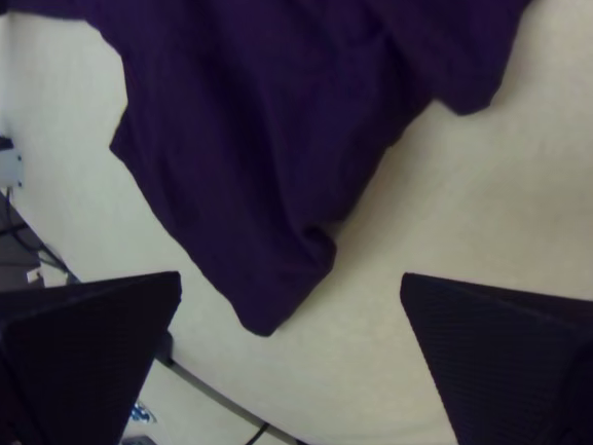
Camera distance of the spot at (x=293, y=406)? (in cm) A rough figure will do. About 27 centimetres from the camera.
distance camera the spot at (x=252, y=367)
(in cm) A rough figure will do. Looks like 28 centimetres.
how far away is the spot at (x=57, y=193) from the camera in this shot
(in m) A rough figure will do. About 0.34 metres from the camera.
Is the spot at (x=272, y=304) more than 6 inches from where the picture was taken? yes
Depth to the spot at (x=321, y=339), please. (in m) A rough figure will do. 0.24 metres, roughly.
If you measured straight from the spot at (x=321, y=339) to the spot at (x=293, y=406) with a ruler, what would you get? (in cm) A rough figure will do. Estimated: 9 centimetres.
